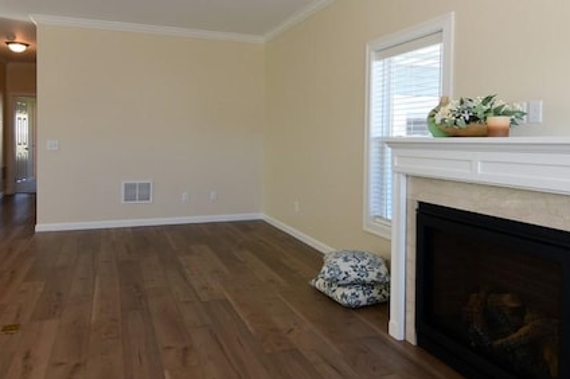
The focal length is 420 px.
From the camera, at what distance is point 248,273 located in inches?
152

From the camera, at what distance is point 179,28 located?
5538 mm

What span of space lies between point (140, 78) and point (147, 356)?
13.6ft

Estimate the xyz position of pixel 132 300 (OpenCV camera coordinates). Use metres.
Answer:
(-1.16, 0.83, 3.17)

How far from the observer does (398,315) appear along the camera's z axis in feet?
8.87

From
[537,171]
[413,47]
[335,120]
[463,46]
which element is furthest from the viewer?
[335,120]

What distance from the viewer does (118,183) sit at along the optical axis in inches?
219

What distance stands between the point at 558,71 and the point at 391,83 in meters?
1.47

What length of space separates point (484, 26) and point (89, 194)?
193 inches

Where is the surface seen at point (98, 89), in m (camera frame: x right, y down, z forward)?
(-2.49, -1.34, 5.32)

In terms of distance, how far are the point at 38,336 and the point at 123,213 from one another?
321 cm

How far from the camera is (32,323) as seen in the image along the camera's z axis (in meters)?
2.74

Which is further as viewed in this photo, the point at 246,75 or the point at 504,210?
the point at 246,75

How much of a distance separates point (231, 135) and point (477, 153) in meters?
4.45

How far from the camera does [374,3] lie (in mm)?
3564

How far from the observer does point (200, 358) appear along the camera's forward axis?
240 cm

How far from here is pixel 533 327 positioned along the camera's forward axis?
2.00m

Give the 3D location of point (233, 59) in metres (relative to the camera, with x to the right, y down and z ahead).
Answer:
(-0.78, -1.93, 6.01)

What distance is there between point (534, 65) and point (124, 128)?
15.7ft

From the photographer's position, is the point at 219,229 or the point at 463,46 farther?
the point at 219,229

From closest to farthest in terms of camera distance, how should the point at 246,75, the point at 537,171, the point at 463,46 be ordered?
the point at 537,171, the point at 463,46, the point at 246,75

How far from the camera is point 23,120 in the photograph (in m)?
9.43

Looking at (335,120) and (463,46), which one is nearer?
(463,46)
